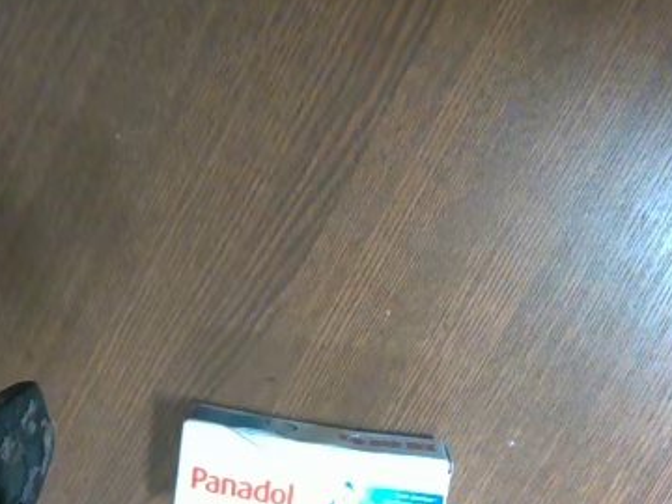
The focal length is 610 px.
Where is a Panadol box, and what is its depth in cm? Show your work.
Location: (279, 475)
Endpoints: (180, 463), (444, 501)
Size in pixels = √((444 - 180)² + (501 - 463)²) = 267 px
Physical size ≈ 11.9 cm
Distance = focal length × physical size / size in pixels = 610 × 11.9 / 267 = 27.2 cm
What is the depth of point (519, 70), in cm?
28.2
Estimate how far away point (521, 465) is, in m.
0.29
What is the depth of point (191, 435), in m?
0.27
